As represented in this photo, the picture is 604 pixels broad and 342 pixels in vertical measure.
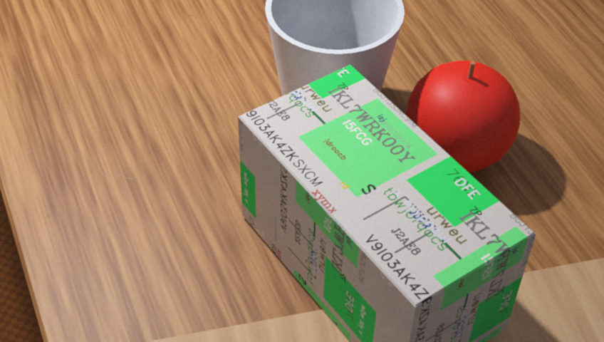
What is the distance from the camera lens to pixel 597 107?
575 mm

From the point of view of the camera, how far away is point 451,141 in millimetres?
502

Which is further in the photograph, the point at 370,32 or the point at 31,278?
the point at 370,32

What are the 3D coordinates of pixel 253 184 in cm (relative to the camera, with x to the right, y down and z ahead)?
(-2.4, 0.7, 47.8)

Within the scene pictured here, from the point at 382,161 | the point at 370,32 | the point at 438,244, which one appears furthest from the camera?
the point at 370,32

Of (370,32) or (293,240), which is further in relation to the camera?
(370,32)

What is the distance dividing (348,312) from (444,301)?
6.0 cm

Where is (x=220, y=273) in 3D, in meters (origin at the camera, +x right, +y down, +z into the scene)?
(-0.041, 0.052, 0.488)

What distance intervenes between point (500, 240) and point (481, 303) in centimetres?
3.4

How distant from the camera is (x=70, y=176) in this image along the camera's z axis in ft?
1.741

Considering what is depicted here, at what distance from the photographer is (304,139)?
44.7 cm

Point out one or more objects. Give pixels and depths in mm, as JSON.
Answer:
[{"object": "box", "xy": [378, 216], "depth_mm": 417}]

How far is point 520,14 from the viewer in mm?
633

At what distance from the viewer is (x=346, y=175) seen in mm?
432

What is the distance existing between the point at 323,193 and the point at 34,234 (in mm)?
169

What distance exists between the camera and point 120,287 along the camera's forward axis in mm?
481

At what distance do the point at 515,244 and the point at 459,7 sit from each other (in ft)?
0.881

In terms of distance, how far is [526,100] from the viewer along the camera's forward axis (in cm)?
57.8
